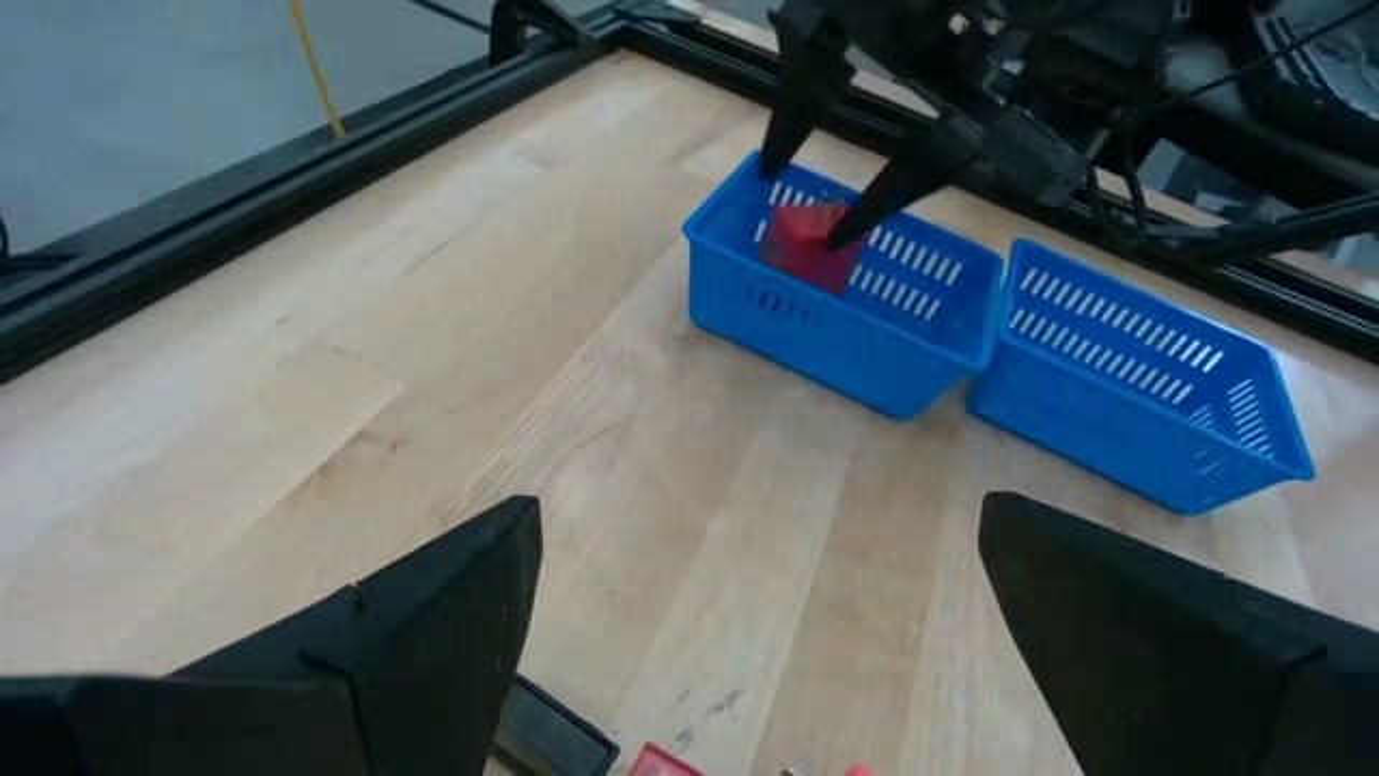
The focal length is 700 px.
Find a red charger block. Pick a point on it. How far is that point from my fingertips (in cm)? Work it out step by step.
Where the fingertips would meet: pixel (760, 517), depth ≈ 11.0 cm
Red charger block: pixel (798, 255), depth ≈ 35.9 cm
Ahead = object depth − fingertip depth = 35.9 − 11.0 = 24.9 cm
Right of the fingertips ≈ 4.3 cm
Down from the fingertips ≈ -9.1 cm
Distance = √(ahead² + right² + down²) = √(24.9² + 4.3² + (-9.1)²) = 26.9 cm
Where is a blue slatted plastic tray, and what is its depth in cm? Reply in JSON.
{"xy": [1136, 423], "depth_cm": 32.5}
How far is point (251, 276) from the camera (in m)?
0.319
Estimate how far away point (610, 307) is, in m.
0.363
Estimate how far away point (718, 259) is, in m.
0.325
